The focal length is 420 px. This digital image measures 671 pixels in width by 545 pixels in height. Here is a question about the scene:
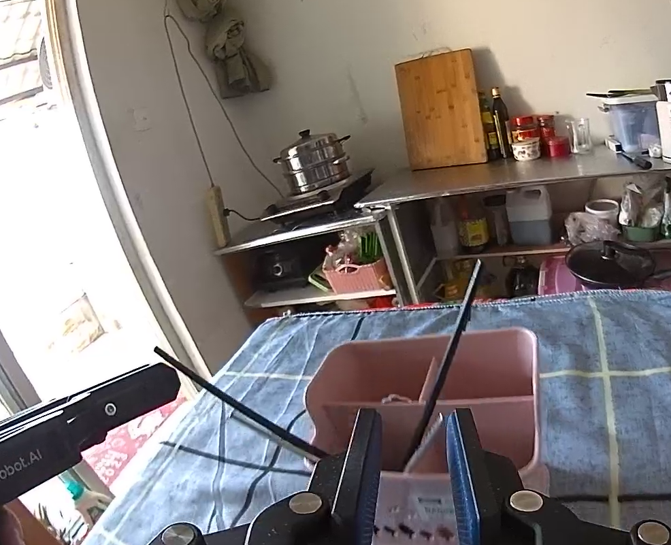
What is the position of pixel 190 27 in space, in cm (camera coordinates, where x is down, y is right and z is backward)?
(-105.9, -66.7, -151.6)

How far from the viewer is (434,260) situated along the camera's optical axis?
1.59 meters

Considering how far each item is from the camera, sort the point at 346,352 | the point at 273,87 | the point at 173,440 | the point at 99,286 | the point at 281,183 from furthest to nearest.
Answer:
the point at 99,286
the point at 281,183
the point at 273,87
the point at 173,440
the point at 346,352

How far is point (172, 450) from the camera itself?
486mm

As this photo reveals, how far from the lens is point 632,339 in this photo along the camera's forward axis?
0.37 m

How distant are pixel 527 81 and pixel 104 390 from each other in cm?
158.0

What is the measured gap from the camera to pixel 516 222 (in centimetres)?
142.4

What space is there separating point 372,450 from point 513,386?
198 millimetres

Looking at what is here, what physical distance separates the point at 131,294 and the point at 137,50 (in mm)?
942

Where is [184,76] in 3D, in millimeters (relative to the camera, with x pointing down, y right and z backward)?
(-804, -646, -1510)

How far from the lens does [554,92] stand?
127.1 centimetres

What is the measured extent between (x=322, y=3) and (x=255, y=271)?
3.876 feet

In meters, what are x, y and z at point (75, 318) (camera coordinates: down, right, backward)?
(0.371, -2.626, -3.591)

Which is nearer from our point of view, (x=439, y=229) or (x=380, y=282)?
(x=380, y=282)

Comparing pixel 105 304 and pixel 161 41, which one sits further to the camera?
pixel 105 304

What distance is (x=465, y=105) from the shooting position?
1392 millimetres

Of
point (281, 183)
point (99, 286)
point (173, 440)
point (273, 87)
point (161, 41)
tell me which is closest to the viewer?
point (173, 440)

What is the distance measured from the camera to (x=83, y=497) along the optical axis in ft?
3.23

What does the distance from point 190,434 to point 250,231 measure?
124.1 cm

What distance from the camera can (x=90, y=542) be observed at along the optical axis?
1.196ft

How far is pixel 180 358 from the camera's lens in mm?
1566

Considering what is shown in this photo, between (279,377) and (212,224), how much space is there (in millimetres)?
1194
